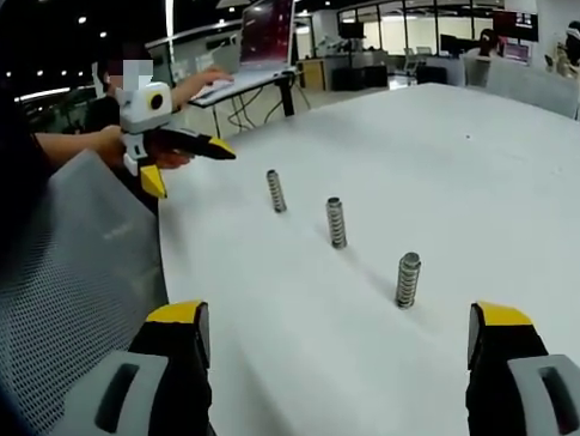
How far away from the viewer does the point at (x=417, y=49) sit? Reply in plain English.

It's 424.7 cm away.

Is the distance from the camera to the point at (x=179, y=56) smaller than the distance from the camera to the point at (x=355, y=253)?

No

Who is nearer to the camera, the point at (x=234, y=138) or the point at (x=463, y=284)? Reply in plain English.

It's the point at (x=463, y=284).

